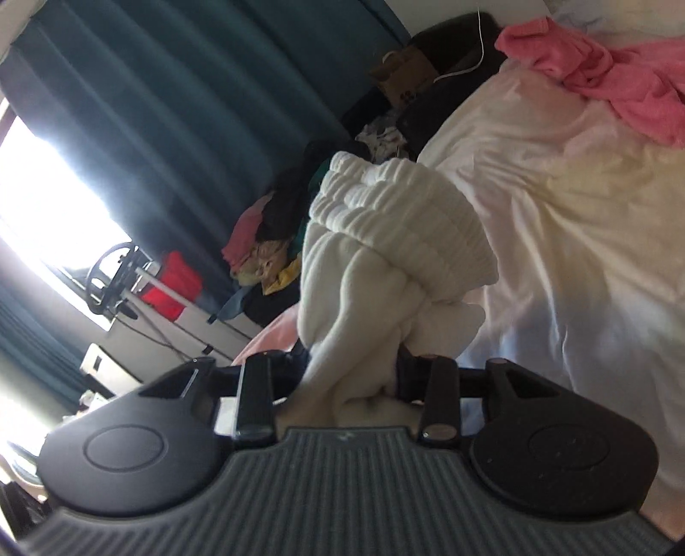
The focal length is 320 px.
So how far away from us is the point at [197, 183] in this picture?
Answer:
Approximately 138.5 centimeters
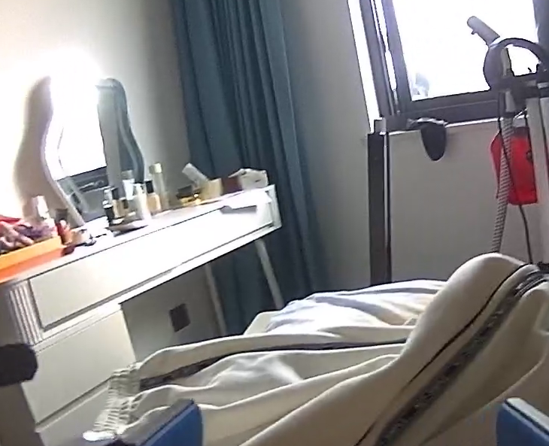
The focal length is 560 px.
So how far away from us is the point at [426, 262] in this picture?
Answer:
Approximately 199.0 centimeters
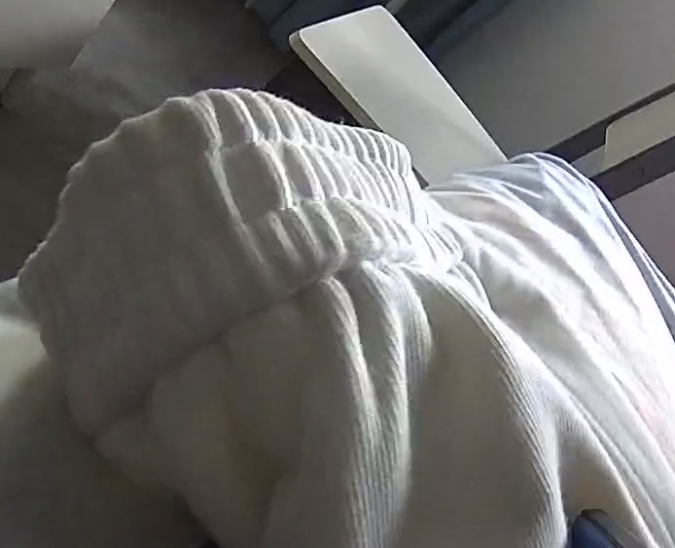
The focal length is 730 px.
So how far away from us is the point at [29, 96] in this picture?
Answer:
Approximately 118.6 centimeters
